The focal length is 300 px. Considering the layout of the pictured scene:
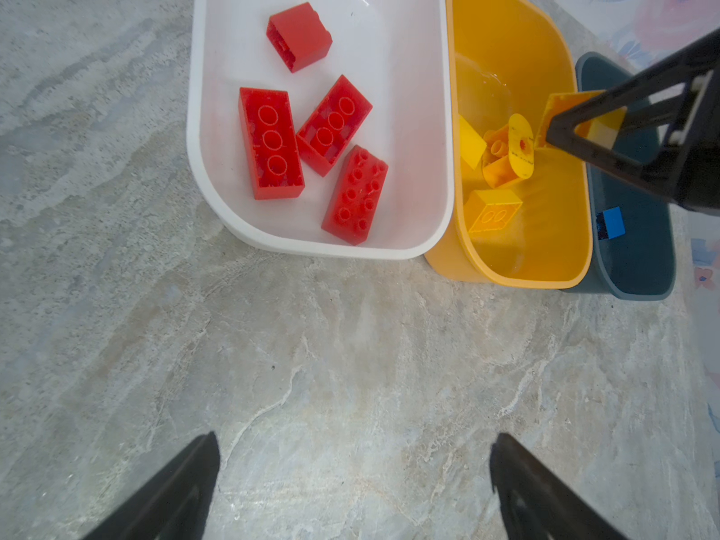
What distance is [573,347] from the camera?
1.182ft

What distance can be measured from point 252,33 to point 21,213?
18.3cm

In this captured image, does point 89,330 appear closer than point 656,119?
Yes

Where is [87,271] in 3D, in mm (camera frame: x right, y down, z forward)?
(-155, 1, 169)

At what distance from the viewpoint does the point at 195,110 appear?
143 millimetres

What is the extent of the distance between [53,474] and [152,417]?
48 millimetres

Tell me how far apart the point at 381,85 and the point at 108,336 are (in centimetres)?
27.0

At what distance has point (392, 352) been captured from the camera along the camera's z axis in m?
0.250

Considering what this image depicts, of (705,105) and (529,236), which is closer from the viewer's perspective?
(705,105)

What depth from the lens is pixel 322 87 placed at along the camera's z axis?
0.816 ft

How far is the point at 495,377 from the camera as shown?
298 mm

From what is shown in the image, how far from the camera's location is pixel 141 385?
173 mm

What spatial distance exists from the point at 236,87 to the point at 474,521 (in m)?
0.385

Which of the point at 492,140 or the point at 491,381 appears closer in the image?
the point at 491,381

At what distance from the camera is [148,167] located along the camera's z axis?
0.619ft

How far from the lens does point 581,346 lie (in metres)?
0.367

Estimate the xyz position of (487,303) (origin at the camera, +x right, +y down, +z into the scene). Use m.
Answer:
(0.127, 0.032, 0.306)

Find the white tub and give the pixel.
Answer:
(350,250)
